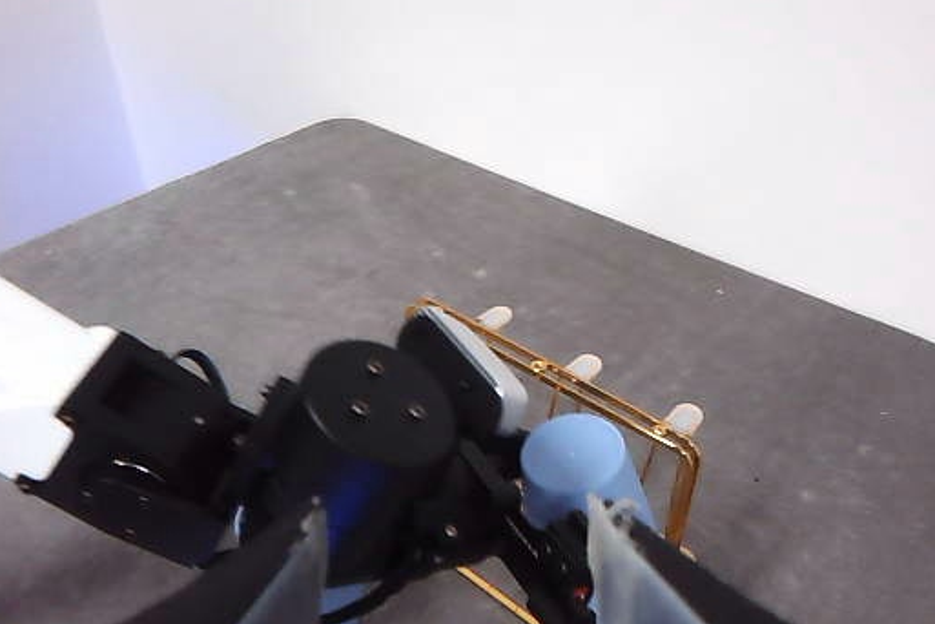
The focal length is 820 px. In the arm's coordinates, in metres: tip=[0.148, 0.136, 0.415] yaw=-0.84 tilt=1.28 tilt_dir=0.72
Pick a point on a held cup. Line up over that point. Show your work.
Held cup: pixel (575, 462)
Spot straight below the gripper: below the picture
Gap right in the picture ≈ 0.050 m
Gap up in the picture ≈ 0.151 m
Picture right, in the arm's axes = (cos(yaw), sin(yaw)) = (cos(-0.84), sin(-0.84)) = (0.667, -0.745)
Picture up, in the arm's axes = (-sin(yaw), cos(yaw)) = (0.745, 0.667)
Move = gap right × picture right + gap up × picture up = 0.050 × (0.667, -0.745) + 0.151 × (0.745, 0.667) = (0.146, 0.063) m
Target = tip + move = (0.148, 0.136) + (0.146, 0.063) = (0.294, 0.199) m
Distance to move = √(0.146² + 0.063²) = 0.159 m
Lined up before moving (within 0.02 m)? 0.159 ≥ 0.02, so no
